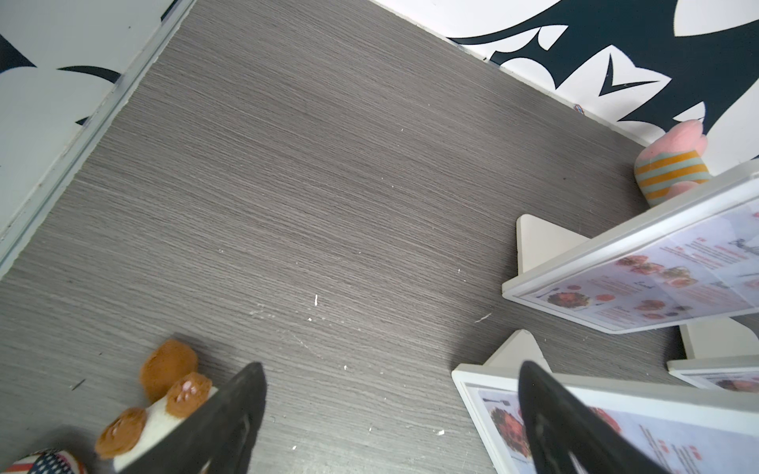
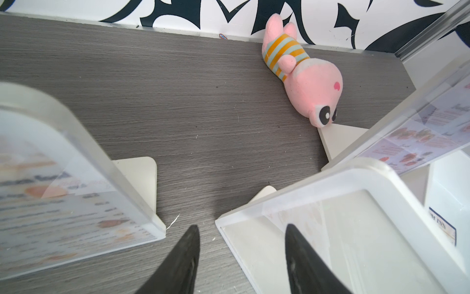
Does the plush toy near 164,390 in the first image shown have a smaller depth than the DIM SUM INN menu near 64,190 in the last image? No.
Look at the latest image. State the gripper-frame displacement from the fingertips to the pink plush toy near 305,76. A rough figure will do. Right 11 cm, then up 5 cm, then forward 23 cm.
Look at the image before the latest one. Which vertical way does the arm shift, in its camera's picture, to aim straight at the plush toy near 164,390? Down.
